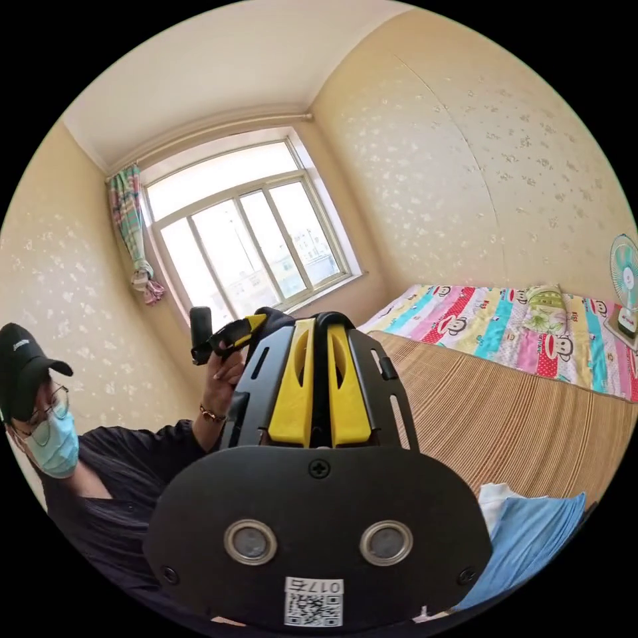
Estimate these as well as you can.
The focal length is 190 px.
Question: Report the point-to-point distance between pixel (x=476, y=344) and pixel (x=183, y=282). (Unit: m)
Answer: 2.20

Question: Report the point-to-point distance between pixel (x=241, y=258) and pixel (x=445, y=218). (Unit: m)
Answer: 1.77

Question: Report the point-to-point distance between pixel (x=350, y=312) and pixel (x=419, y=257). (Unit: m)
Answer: 0.84

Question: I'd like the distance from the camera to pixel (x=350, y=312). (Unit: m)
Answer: 1.85

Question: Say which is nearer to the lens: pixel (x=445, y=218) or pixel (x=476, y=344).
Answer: pixel (x=476, y=344)

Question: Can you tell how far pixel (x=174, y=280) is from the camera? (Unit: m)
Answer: 1.36

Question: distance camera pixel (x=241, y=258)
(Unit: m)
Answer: 1.60

